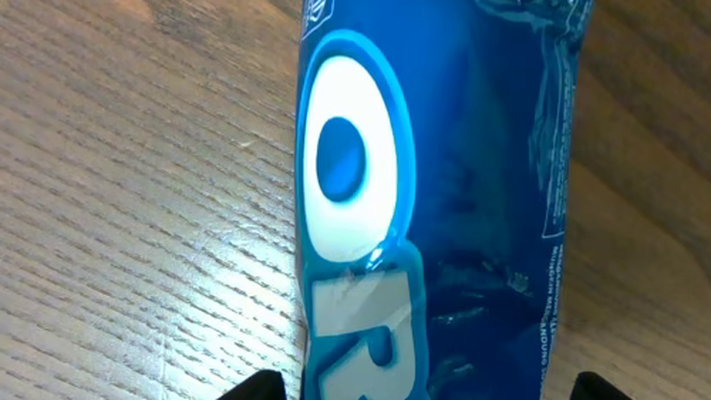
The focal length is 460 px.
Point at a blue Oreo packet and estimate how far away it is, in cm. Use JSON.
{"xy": [438, 63], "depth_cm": 6.0}
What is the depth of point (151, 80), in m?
0.098
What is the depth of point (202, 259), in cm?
10.5
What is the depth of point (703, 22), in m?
0.101
